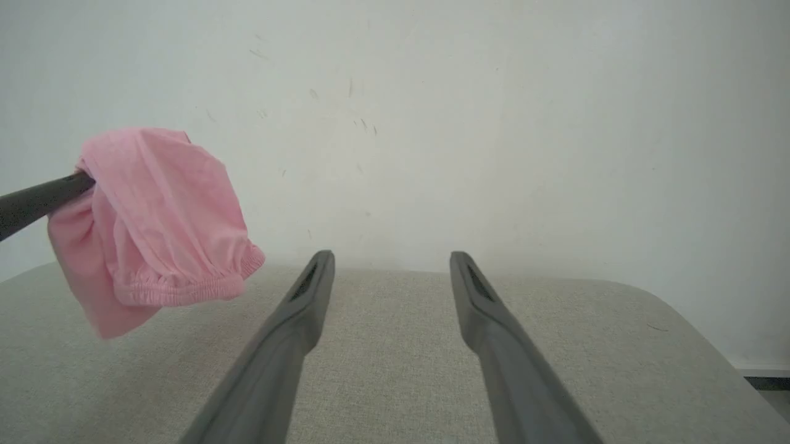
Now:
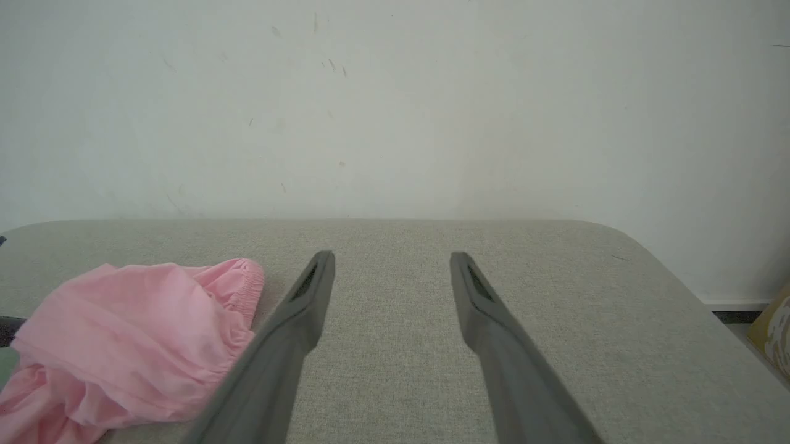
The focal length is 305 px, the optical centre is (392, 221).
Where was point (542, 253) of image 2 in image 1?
[571, 320]
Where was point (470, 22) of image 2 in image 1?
[496, 89]
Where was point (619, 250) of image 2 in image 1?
[652, 318]
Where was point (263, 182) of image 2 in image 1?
[289, 228]
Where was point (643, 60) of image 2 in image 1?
[668, 126]
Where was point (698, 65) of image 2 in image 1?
[724, 131]
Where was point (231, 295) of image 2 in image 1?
hidden
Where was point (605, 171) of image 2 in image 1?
[633, 230]
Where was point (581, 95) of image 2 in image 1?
[605, 157]
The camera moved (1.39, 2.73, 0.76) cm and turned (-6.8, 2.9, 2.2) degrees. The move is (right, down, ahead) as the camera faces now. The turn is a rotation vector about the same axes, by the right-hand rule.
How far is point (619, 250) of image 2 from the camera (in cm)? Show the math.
Same point in image 1: (652, 318)
Lens distortion: too large to triangulate
Depth by eye ≈ 38.8 cm
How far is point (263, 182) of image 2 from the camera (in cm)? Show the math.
Same point in image 1: (289, 228)
Lens distortion: small
Corrected for the turn = (289, 228) rotated by (6.8, -2.9, -2.2) degrees = (271, 196)
Parallax in y = 196 - 182 = 14 px
Pixels from centre = 196 - 221 = -25 px
Depth = (focal length * move down - pixels from centre * move ahead) / parallax = (305 * 2.73 - (-25) * 0.76) / 14 = (832.65 - (-19)) / 14 = 851.65 / 14 = 60.8 cm
